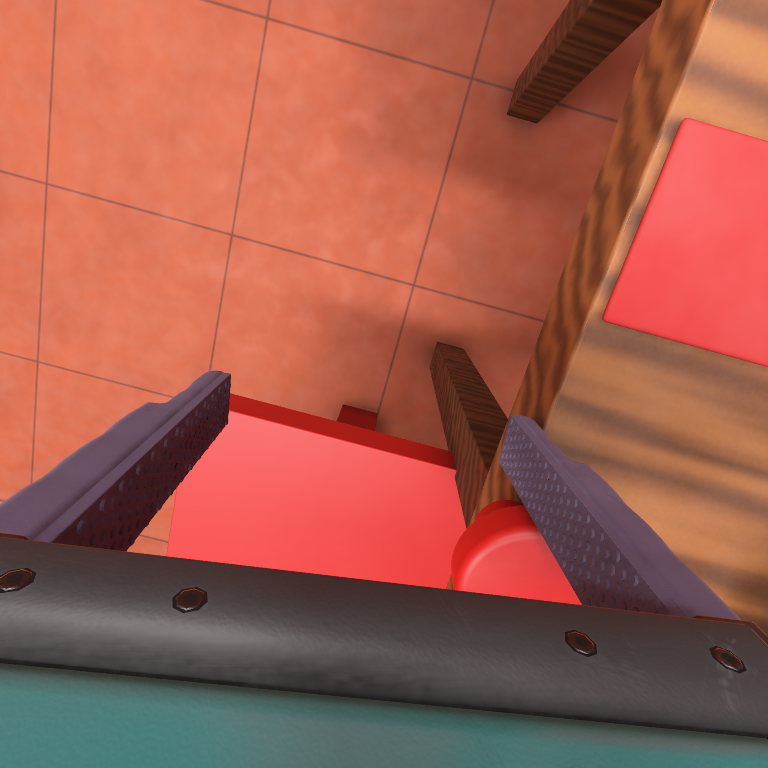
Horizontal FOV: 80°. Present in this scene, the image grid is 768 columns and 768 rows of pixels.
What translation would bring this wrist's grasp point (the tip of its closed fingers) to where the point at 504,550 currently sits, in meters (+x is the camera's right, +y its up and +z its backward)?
(0.050, -0.045, 0.040)

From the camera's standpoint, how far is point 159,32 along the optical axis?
83.2 cm

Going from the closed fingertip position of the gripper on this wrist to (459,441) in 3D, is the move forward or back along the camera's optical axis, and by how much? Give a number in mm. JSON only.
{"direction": "forward", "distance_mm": 320}

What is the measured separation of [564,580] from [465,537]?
0.038 meters

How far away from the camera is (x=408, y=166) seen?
0.878 meters

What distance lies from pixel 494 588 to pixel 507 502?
0.046 m

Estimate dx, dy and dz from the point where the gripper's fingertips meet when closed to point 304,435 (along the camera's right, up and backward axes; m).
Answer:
(-0.080, -0.040, -0.292)

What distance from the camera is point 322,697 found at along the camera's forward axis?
55mm

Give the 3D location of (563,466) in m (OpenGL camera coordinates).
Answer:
(0.063, -0.029, -0.160)

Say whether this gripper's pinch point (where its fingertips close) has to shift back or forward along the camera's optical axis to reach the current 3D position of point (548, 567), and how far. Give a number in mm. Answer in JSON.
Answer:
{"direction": "back", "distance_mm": 39}

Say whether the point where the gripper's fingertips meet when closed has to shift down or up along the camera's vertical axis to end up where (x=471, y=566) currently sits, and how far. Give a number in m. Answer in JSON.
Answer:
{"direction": "down", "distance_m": 0.052}

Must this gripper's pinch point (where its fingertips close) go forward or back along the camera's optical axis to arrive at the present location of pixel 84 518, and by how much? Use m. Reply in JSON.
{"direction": "back", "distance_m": 0.110}

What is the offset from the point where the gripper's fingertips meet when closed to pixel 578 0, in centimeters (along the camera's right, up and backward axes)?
(22.8, 45.3, -31.5)

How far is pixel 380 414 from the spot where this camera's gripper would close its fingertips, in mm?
815

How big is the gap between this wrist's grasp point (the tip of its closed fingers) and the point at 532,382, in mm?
85

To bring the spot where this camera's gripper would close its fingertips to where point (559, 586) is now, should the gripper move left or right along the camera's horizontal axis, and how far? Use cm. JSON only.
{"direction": "right", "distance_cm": 7.2}

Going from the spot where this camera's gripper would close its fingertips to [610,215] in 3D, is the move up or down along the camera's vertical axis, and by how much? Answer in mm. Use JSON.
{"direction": "up", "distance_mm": 86}

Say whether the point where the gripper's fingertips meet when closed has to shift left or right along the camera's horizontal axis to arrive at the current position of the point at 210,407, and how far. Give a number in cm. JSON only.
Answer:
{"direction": "left", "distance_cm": 5.9}

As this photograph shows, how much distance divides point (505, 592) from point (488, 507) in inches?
1.75

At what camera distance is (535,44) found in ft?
2.674
